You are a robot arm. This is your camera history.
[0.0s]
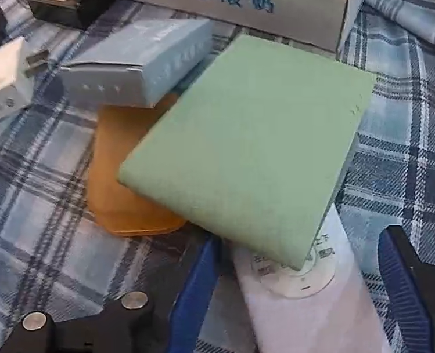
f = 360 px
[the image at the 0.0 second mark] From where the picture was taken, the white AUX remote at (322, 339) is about 4.0 inches away.
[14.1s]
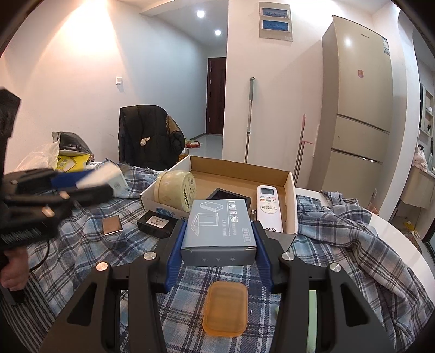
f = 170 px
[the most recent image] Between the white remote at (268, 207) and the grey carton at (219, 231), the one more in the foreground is the grey carton.
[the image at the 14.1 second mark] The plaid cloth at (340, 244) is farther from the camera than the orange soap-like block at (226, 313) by 3.0 inches.
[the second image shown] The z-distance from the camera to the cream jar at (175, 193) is 9.1 inches.
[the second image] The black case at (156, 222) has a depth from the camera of 9.0 inches.
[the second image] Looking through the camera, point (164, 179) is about 9.5 inches away.
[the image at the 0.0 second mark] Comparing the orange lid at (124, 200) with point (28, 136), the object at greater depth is point (28, 136).
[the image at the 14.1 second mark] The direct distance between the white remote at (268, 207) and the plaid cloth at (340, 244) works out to 5.5 inches.
